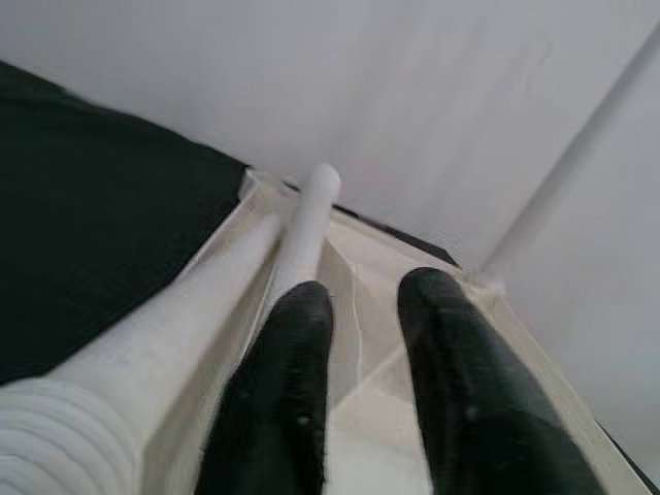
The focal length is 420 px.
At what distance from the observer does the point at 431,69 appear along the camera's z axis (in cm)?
63.7

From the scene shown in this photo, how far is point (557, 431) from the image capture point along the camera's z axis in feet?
0.201

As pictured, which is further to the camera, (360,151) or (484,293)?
(360,151)

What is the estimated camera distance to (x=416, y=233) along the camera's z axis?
0.778 meters

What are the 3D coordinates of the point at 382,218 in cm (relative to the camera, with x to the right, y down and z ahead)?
(9.3, -4.5, 75.8)

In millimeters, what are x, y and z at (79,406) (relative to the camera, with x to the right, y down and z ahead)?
(-80, 53, 134)

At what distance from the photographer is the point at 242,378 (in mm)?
65

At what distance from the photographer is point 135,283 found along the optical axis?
0.306 m

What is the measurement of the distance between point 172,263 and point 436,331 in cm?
31.6

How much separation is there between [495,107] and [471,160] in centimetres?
9.2

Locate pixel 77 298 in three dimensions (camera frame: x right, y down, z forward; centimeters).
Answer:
(-16.2, 3.6, 26.7)

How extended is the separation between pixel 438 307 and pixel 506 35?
0.678 metres

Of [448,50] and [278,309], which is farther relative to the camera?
[448,50]

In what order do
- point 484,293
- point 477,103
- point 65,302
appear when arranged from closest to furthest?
1. point 65,302
2. point 484,293
3. point 477,103

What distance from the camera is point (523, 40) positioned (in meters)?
0.627

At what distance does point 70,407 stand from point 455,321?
0.125 meters

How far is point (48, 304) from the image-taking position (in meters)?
0.252

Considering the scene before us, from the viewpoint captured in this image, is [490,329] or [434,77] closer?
[490,329]

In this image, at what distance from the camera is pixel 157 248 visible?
1.188 feet

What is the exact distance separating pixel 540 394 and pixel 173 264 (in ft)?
1.082

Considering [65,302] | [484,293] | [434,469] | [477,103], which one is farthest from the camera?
[477,103]

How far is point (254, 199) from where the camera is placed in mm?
439
